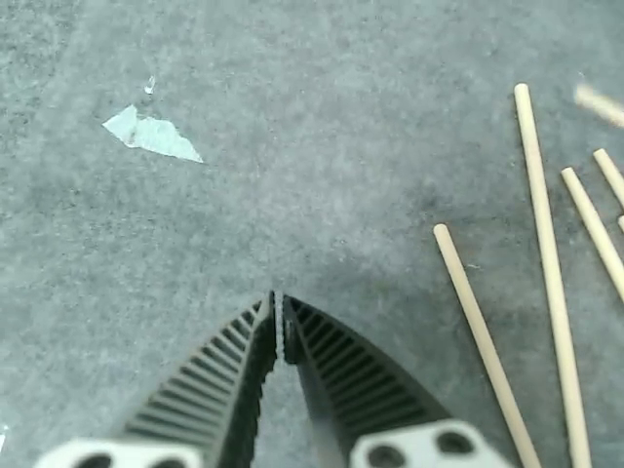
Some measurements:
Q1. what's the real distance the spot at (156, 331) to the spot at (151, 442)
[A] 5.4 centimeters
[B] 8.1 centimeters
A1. B

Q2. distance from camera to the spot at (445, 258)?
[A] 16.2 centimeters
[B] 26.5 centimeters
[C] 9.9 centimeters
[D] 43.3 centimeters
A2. A

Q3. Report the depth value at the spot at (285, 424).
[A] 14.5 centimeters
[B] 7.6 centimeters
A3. A

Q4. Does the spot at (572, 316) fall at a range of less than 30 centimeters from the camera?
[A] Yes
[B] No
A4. A

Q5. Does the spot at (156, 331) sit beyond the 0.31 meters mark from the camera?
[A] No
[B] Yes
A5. A

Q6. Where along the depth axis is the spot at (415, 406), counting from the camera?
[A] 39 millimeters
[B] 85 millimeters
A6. B

